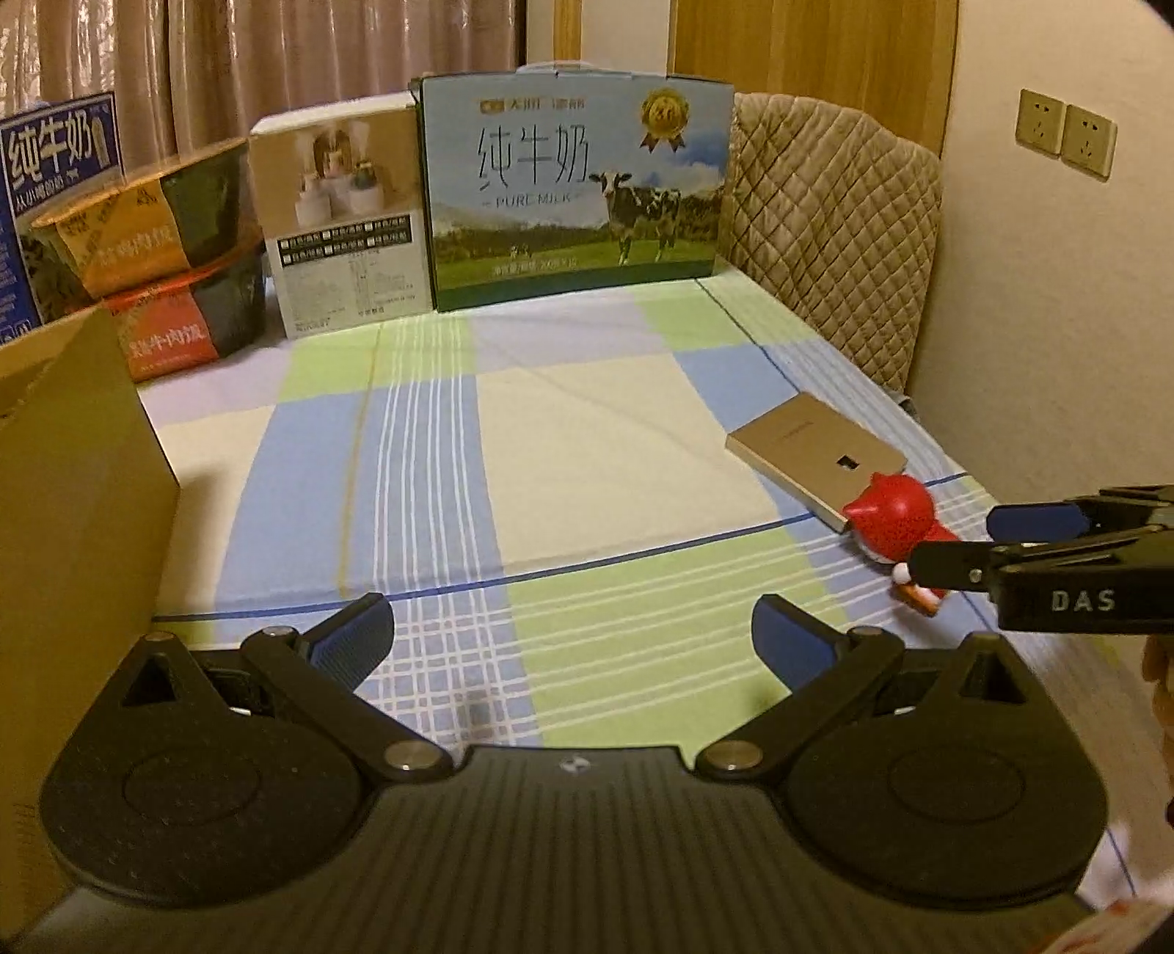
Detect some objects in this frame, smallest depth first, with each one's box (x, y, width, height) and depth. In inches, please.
1. red toy figurine: [843, 473, 116, 143]; 8.9 in
2. brown cardboard box: [726, 393, 181, 140]; 11.7 in
3. instant noodle bowl: [103, 225, 161, 157]; 13.5 in
4. white brown product box: [249, 92, 183, 246]; 14.0 in
5. blue green milk carton: [417, 69, 316, 241]; 15.8 in
6. beige quilted chair: [719, 93, 222, 297]; 23.4 in

